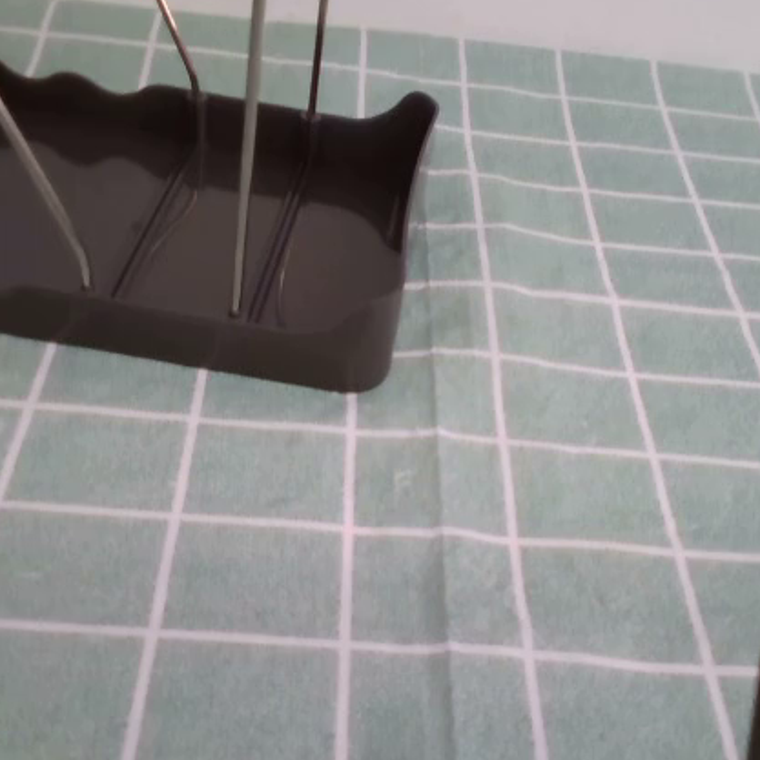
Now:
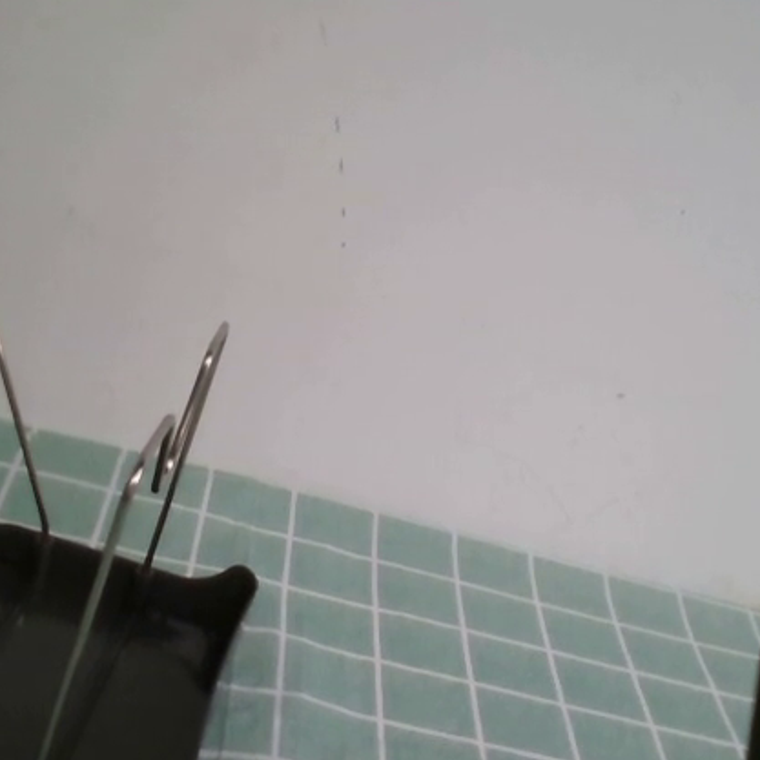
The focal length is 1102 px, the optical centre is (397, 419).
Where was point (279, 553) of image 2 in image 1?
[455, 100]
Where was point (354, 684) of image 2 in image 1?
[561, 213]
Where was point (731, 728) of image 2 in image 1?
out of view
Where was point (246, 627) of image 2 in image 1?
[431, 171]
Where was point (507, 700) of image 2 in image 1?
[740, 213]
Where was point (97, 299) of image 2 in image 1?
out of view
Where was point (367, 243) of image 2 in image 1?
out of view
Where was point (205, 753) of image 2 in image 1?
[411, 286]
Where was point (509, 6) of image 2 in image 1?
out of view
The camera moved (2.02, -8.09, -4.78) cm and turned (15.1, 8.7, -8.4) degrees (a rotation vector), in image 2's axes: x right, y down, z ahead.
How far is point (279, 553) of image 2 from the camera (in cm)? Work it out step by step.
Match in image 1: (455, 100)
Lens distortion: small
Corrected for the turn = (455, 100) rotated by (-15.1, -8.7, 8.4) degrees = (311, 397)
Shift in y = 397 - 553 = -156 px
Pixels from centre = 397 - 419 = -22 px
Depth = (focal length * move down - pixels from centre * move ahead) / shift = (1102 * (-8.09) - (-22) * (-4.78)) / (-156) = (-8915.18 - 105.16) / (-156) = -9020.34 / (-156) = 57.8 cm
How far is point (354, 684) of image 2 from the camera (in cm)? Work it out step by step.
Match in image 1: (561, 213)
Lens distortion: small
Corrected for the turn = (561, 213) rotated by (-15.1, -8.7, 8.4) degrees = (398, 520)
Shift in y = 520 - 684 = -164 px
Pixels from centre = 520 - 419 = 101 px
Depth = (focal length * move down - pixels from centre * move ahead) / shift = (1102 * (-8.09) - 101 * (-4.78)) / (-164) = (-8915.18 - (-482.78)) / (-164) = -8432.4 / (-164) = 51.4 cm
